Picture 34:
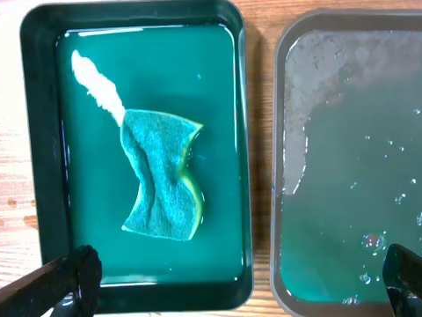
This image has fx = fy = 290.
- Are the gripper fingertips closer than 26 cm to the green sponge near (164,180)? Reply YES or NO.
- YES
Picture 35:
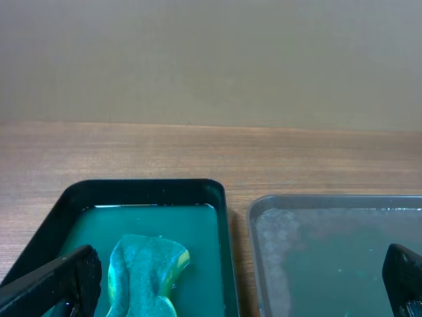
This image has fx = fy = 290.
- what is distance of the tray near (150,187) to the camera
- 35.4 cm
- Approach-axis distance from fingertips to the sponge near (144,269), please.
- 11.1 cm
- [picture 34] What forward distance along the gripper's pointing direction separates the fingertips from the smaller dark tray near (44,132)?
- 16.8 cm
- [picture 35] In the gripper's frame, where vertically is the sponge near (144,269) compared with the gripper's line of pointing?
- Down: 12.6 cm
